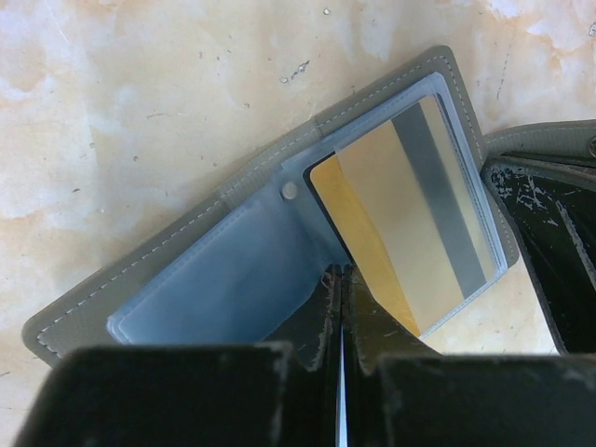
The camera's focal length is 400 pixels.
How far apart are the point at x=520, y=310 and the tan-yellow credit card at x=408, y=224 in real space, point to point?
89 millimetres
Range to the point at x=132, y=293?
133 millimetres
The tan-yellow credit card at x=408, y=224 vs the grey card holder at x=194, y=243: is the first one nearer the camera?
nope
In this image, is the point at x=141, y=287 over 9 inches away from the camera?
nope
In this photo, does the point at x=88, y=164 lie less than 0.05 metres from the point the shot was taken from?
nope
